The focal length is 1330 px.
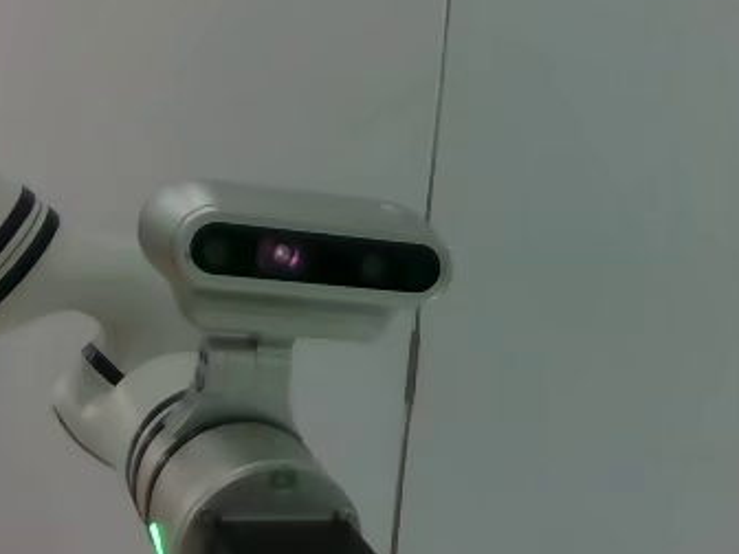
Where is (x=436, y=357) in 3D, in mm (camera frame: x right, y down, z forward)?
(36, 44, 721)

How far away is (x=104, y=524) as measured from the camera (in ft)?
2.35

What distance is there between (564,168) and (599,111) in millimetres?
36

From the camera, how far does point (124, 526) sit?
717 millimetres

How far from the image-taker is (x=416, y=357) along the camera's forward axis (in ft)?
2.36

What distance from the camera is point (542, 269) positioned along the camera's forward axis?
0.72 metres

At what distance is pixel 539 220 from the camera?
719 mm

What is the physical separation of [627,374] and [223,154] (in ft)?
0.82

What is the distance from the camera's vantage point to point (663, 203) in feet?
2.37

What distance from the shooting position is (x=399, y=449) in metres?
0.72

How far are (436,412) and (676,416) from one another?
0.446 ft

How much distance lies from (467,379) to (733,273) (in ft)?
0.53

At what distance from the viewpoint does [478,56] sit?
0.71 m

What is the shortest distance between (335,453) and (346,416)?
0.070 ft

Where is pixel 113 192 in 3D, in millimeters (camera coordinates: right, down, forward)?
(-129, -43, 702)

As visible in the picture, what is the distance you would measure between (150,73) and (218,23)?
43 mm

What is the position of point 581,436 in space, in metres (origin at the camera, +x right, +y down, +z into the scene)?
(0.117, 0.089, 0.730)

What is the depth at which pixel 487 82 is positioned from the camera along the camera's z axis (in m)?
0.71
